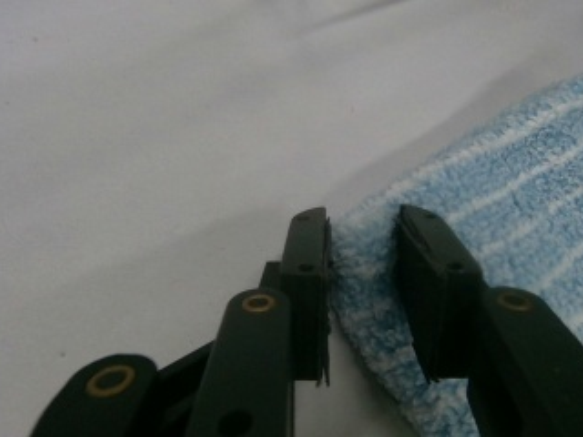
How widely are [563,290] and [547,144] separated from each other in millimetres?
40

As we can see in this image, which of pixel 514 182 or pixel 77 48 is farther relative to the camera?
pixel 77 48

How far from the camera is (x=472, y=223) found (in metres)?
0.10

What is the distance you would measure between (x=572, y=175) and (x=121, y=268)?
0.407ft

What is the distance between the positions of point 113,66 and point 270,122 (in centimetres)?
5.1

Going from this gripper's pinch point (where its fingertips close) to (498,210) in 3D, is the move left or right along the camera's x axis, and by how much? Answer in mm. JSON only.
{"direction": "right", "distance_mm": 34}

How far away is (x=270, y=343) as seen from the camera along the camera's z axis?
0.06 meters

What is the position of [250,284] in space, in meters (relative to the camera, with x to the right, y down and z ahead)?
(-0.011, 0.018, 0.110)

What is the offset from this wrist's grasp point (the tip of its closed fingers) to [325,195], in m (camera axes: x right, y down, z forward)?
(-0.008, -0.015, 0.012)

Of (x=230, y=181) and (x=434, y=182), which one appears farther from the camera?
(x=230, y=181)

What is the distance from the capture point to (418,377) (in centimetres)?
8.2

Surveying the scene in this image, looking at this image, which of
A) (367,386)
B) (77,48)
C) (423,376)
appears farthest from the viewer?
(77,48)

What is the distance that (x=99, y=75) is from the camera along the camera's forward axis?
0.414ft

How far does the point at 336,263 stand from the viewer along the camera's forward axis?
0.09m

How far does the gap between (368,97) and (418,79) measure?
0.03 m

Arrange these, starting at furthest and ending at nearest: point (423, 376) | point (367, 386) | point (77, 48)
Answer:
point (77, 48) → point (367, 386) → point (423, 376)

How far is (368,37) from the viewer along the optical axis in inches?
6.06

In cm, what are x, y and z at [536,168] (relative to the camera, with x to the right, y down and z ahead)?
(6.6, -1.3, 10.1)

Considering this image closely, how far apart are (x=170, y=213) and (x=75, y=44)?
0.212 feet

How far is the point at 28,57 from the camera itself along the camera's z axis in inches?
4.89

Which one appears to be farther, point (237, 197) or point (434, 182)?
point (237, 197)

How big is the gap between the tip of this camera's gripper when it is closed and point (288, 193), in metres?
0.03

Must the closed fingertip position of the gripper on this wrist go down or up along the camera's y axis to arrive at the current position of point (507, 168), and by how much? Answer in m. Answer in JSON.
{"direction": "up", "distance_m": 0.021}

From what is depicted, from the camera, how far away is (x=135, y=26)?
13.6cm

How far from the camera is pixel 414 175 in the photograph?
99 millimetres

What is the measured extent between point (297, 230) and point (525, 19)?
6.81 inches

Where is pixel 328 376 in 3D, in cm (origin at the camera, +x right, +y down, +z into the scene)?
(1.0, 4.1, 10.3)
